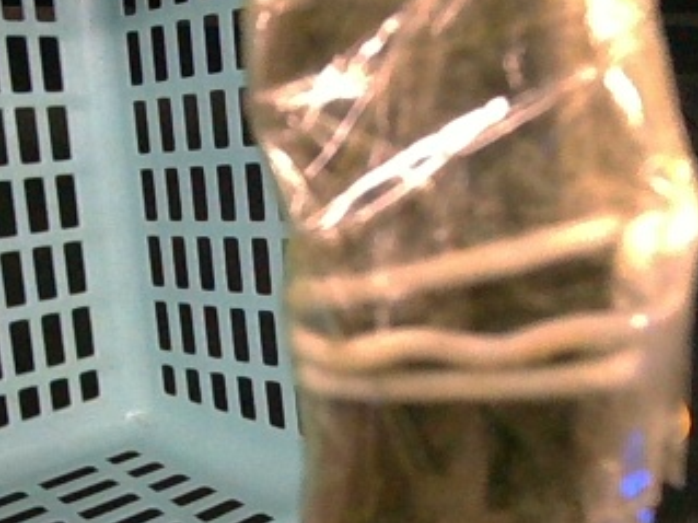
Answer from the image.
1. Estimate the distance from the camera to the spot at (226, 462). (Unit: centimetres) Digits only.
32.0
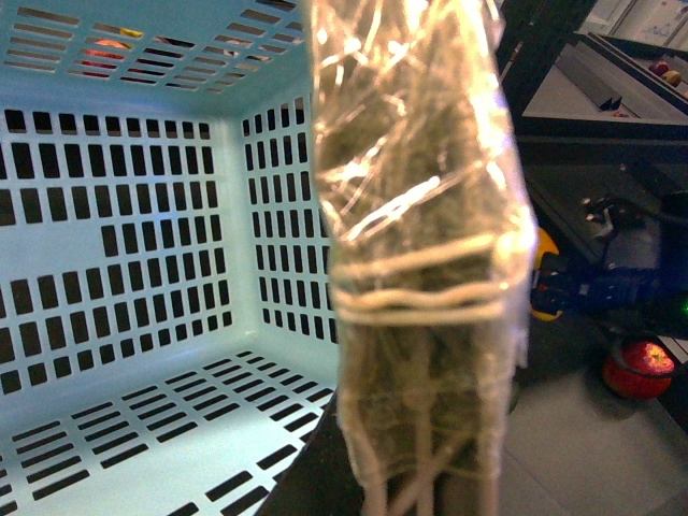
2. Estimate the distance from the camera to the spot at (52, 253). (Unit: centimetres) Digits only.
27.2
